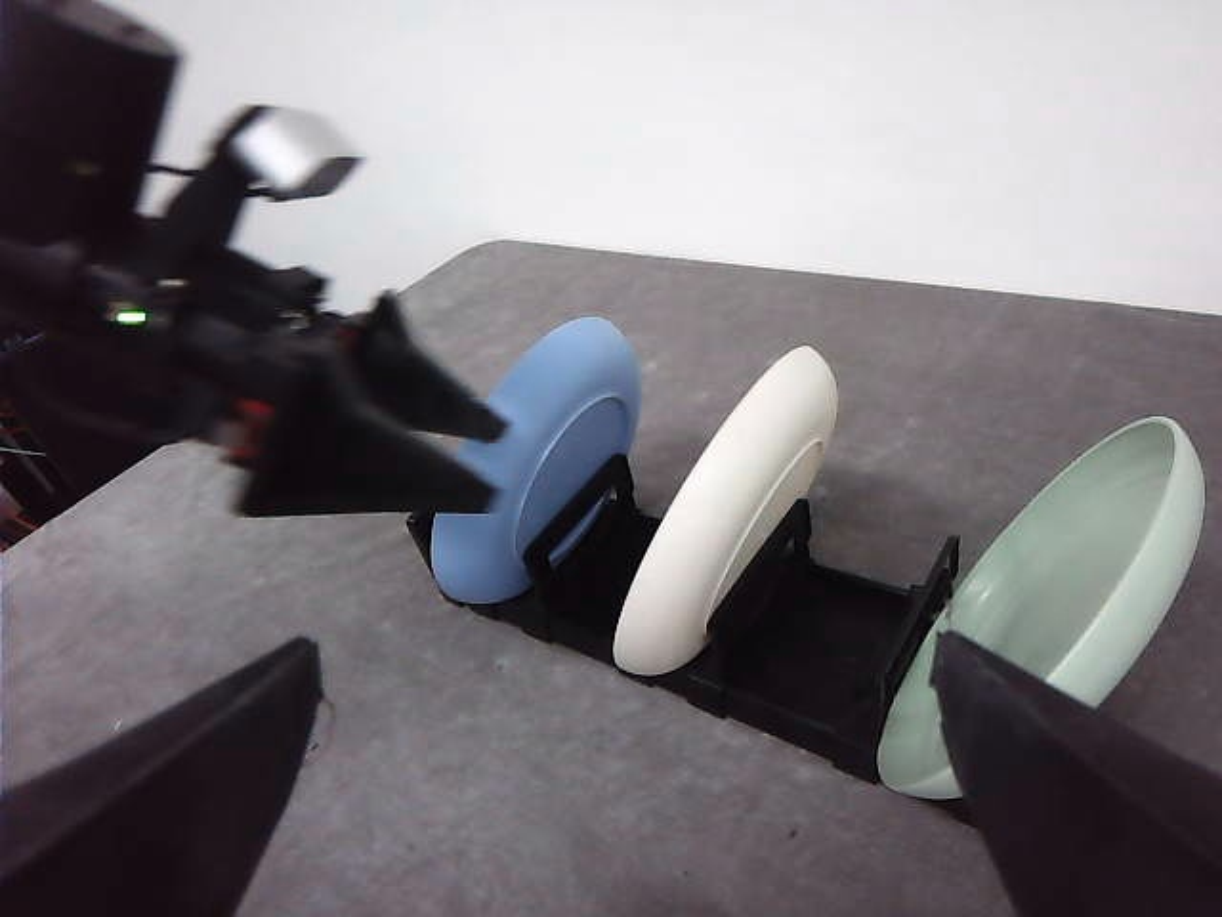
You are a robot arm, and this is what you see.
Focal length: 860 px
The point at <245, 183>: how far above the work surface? It's 34 centimetres up.
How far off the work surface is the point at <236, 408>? It's 28 centimetres up.
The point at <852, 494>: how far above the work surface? It's 0 centimetres up.
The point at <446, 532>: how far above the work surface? Its height is 13 centimetres.
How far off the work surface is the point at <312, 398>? Its height is 28 centimetres.
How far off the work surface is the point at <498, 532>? It's 11 centimetres up.
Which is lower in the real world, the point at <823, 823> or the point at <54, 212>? The point at <823, 823> is lower.
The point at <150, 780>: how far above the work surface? It's 35 centimetres up.
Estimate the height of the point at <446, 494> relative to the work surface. Its height is 22 centimetres.
